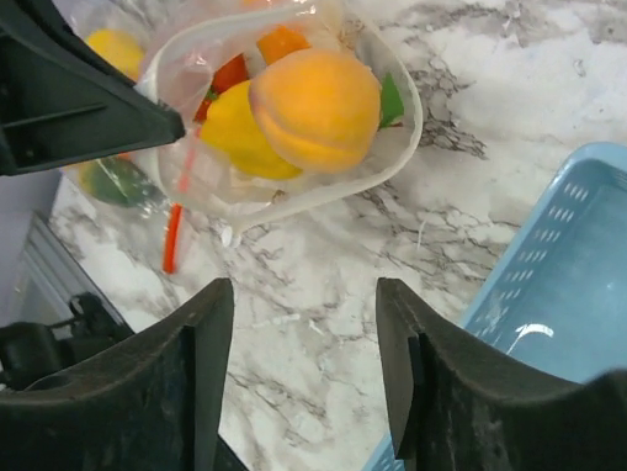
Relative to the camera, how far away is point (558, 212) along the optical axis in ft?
0.886

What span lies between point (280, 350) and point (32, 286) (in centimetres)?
51.3

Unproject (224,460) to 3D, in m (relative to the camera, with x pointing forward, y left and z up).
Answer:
(0.515, 0.093, -0.236)

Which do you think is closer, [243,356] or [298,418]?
[298,418]

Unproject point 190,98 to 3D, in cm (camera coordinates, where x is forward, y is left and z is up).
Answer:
(24.3, 6.2, 6.9)

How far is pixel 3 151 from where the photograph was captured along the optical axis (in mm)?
232

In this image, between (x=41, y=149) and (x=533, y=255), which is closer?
(x=41, y=149)

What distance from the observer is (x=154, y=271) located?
58.5 cm

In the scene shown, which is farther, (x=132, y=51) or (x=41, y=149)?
(x=132, y=51)

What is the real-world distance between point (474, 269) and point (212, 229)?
285 millimetres

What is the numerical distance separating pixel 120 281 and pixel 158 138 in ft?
1.464

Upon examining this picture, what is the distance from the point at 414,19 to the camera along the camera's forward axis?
38.0cm

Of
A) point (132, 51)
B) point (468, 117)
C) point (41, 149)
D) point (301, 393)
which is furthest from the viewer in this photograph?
point (132, 51)

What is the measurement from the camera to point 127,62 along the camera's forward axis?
54.0 cm

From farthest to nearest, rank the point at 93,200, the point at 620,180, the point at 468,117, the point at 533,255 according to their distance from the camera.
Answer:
the point at 93,200
the point at 468,117
the point at 533,255
the point at 620,180

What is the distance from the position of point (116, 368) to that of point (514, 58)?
0.341 metres

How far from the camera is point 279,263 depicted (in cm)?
46.7

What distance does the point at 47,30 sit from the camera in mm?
235

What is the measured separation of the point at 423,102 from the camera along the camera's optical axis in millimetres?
377

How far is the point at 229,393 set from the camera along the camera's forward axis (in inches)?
20.08

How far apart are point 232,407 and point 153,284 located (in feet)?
0.588

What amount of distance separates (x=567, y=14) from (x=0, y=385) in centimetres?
60.2

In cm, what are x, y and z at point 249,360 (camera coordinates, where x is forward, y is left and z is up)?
(49.2, 6.4, -12.6)
